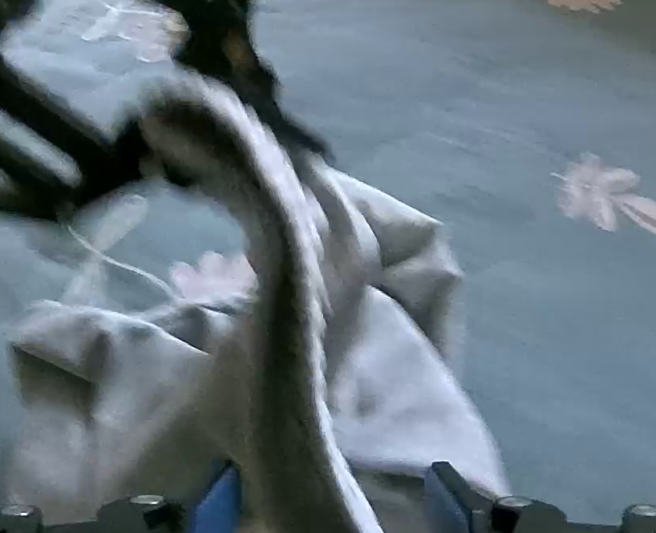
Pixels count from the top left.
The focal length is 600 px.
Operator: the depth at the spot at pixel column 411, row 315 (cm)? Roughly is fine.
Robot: 31
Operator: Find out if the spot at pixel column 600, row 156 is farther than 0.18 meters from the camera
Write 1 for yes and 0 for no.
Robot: 1
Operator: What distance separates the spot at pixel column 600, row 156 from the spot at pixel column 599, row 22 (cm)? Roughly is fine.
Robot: 24
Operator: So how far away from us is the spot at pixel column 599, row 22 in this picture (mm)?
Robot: 577
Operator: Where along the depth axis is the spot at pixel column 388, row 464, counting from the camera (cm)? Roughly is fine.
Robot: 26
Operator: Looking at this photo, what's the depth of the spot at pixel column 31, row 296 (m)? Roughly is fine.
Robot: 0.44
